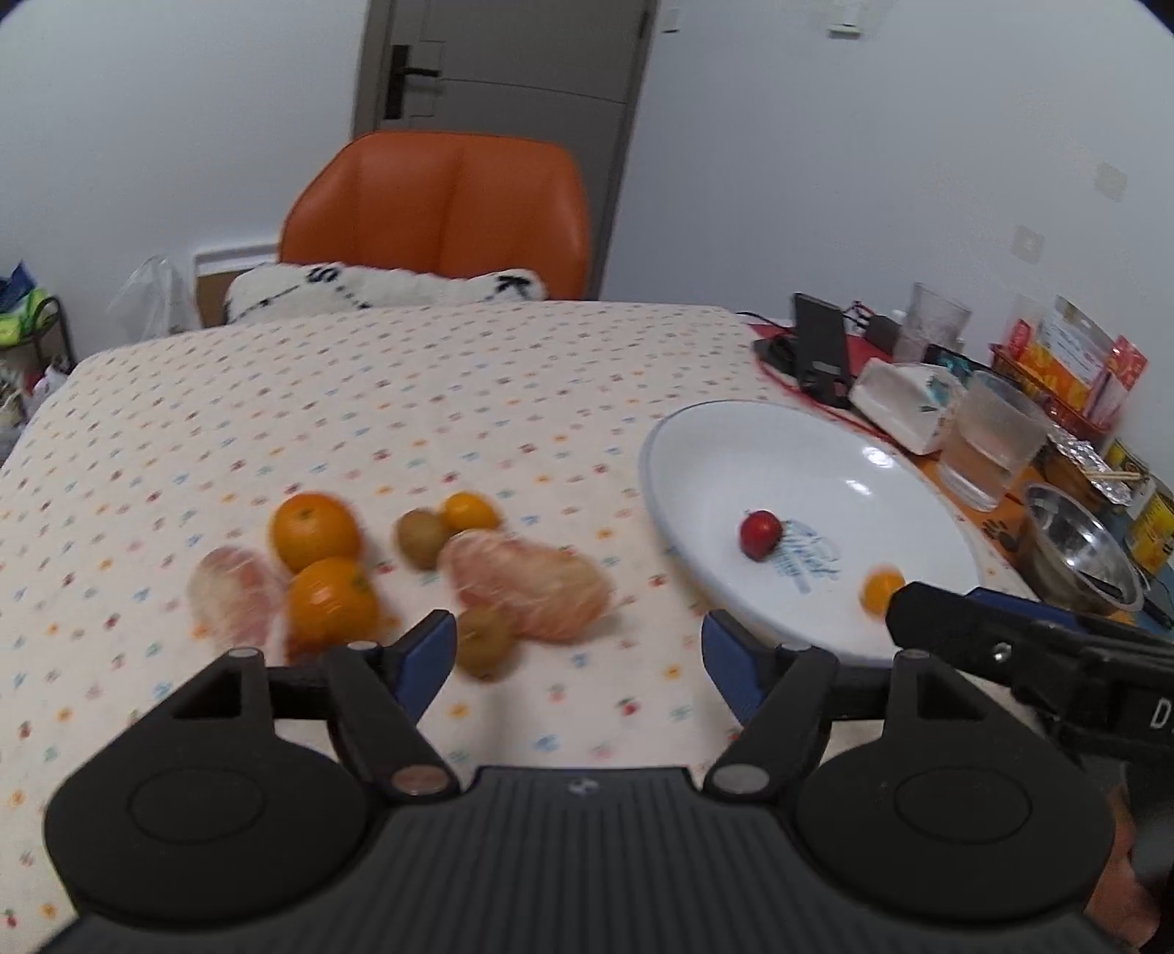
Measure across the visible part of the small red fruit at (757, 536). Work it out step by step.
True size ≈ 2.6 cm
Edges: (745, 555), (772, 514)
Size in pixels = √((772 - 745)² + (555 - 514)²) = 49 px
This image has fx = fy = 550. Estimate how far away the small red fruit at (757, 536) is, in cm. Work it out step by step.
Depth = focal length × true size / size in pixels = 550 × 2.6 / 49 = 29.2 cm
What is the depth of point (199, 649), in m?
0.182
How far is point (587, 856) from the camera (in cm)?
4.5
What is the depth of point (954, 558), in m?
0.267
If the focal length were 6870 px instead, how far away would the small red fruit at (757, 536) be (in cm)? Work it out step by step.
Depth = focal length × true size / size in pixels = 6870 × 2.6 / 49 = 364.5 cm
